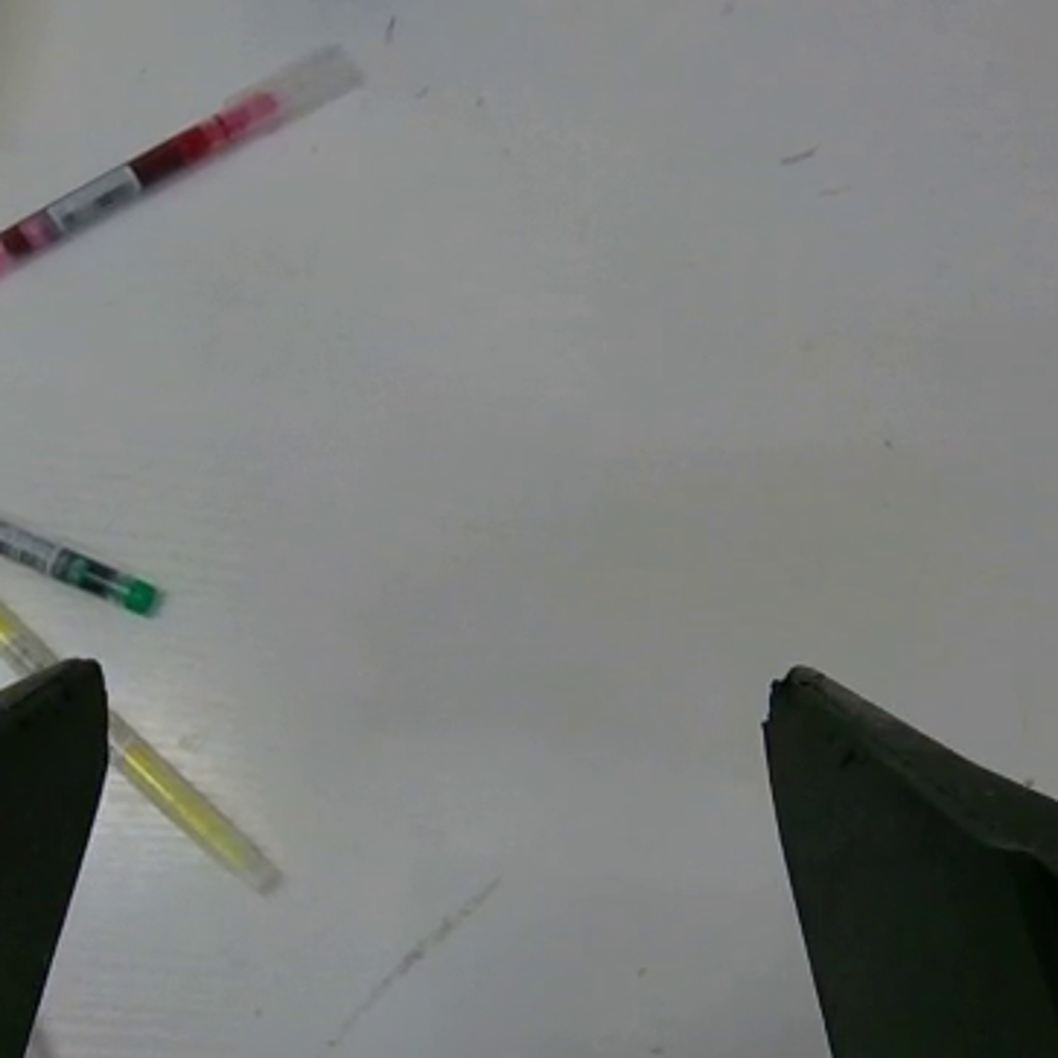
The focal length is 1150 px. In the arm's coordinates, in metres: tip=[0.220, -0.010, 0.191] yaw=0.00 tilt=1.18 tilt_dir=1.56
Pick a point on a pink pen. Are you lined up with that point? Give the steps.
Pink pen: at (319, 77)
Where the gripper would land if lowered straight down: (442, 807)
Error right in the picture ≈ -0.047 m
Error up in the picture ≈ 0.243 m
Picture right, in the arm's axes = (cos(yaw), sin(yaw)) = (cos(0.00), sin(0.00)) = (1.000, 0.000)
Picture up, in the arm's axes = (-sin(yaw), cos(yaw)) = (0.000, 1.000)
Move = error right × picture right + error up × picture up = -0.047 × (1.000, 0.000) + 0.243 × (0.000, 1.000) = (-0.047, 0.243) m
Goal = tip + move = (0.220, -0.010) + (-0.047, 0.243) = (0.173, 0.233) m
Length of the move = √((-0.047)² + 0.243²) = 0.248 m
Lined up (within 0.02 m)? 0.248 ≥ 0.02, so no
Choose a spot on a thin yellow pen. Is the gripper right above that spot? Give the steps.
Thin yellow pen: at (144, 767)
Where the gripper would land if lowered straight down: (442, 807)
Error right in the picture ≈ -0.085 m
Error up in the picture ≈ 0.009 m
Picture right, in the arm's axes = (cos(yaw), sin(yaw)) = (cos(0.00), sin(0.00)) = (1.000, 0.000)
Picture up, in the arm's axes = (-sin(yaw), cos(yaw)) = (0.000, 1.000)
Move = error right × picture right + error up × picture up = -0.085 × (1.000, 0.000) + 0.009 × (0.000, 1.000) = (-0.085, 0.009) m
Goal = tip + move = (0.220, -0.010) + (-0.085, 0.009) = (0.135, -0.001) m
Length of the move = √((-0.085)² + 0.009²) = 0.085 m
Lined up (within 0.02 m)? 0.085 ≥ 0.02, so no
